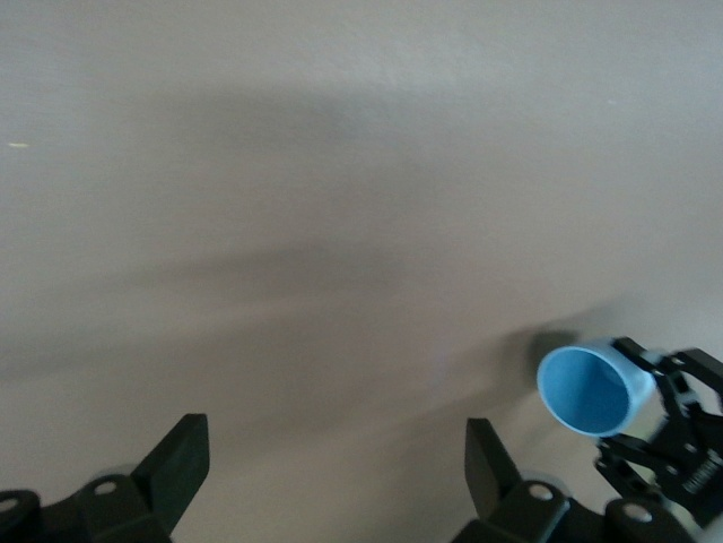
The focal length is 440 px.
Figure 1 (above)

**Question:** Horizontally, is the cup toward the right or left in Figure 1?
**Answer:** right

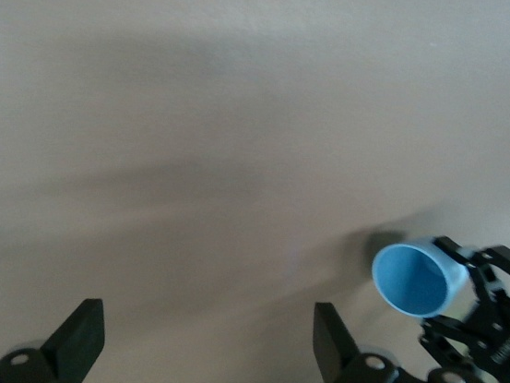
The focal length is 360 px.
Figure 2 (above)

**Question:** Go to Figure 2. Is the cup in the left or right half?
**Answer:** right

